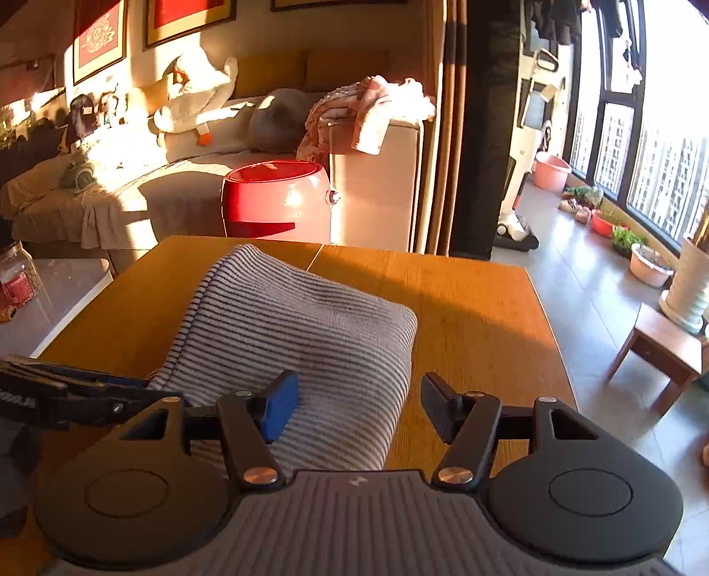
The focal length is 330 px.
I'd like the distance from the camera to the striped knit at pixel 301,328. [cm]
Around 16.8 cm.
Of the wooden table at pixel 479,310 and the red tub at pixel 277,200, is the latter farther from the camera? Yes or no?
yes
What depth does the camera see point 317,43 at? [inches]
That's 49.3 in.
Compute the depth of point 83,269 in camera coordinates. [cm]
62.2 cm or so.
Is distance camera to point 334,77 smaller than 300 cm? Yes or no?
yes
